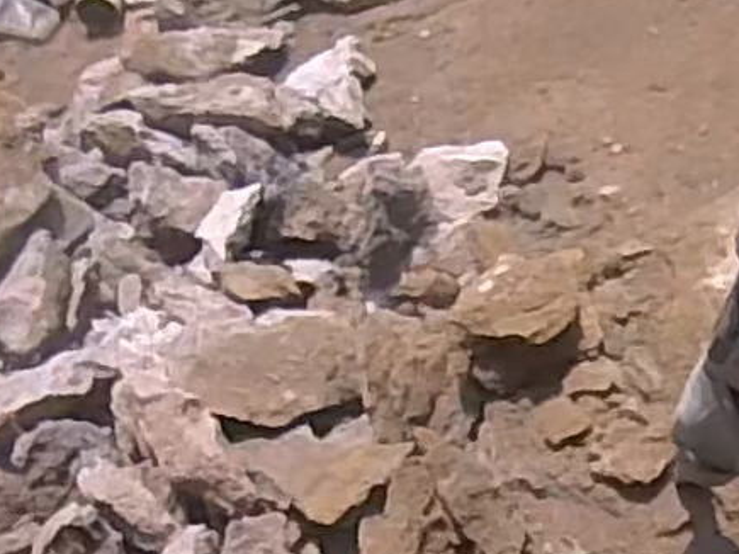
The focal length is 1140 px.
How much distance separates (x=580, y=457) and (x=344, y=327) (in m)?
0.275

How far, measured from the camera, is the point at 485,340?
0.795 metres

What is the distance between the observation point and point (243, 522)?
84.3cm

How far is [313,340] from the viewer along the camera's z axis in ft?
3.043

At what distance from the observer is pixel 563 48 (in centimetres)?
139.4

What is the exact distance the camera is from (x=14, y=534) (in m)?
0.870

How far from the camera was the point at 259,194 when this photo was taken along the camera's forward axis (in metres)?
1.093

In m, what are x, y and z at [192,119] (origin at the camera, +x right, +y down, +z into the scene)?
(-0.181, -0.161, 1.197)

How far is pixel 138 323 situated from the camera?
1091 mm

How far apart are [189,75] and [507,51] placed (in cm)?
38.8

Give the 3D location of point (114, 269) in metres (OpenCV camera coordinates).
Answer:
(-0.246, -0.006, 1.122)

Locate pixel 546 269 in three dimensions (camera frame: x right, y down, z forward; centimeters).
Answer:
(12.4, -0.5, 79.1)

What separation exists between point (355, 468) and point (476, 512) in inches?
4.02

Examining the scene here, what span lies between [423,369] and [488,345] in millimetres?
82

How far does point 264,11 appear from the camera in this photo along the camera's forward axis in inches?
62.07

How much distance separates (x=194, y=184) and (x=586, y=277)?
456 millimetres

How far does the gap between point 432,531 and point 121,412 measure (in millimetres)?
289

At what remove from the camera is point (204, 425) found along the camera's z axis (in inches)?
33.60
